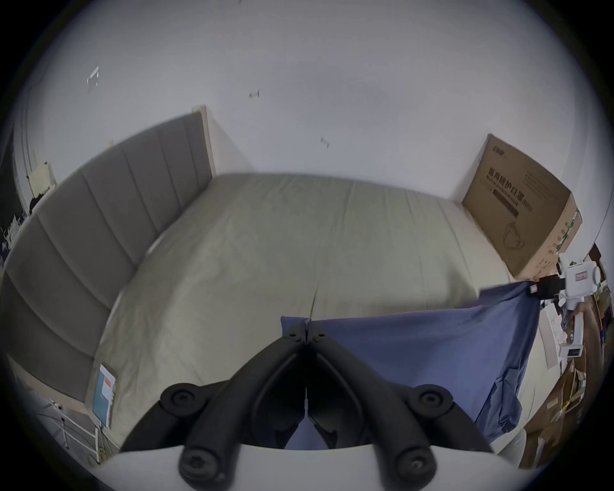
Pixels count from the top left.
- What distance is the point at <449, 130> from the camera at?
- approx. 596 mm
- What distance is the point at <267, 103> from the camera at?
- approx. 628 mm
- What distance is the point at <241, 92> from the camera at?
- approx. 584 mm
- What distance is the point at <424, 202> from the camera at?
- approx. 760 mm
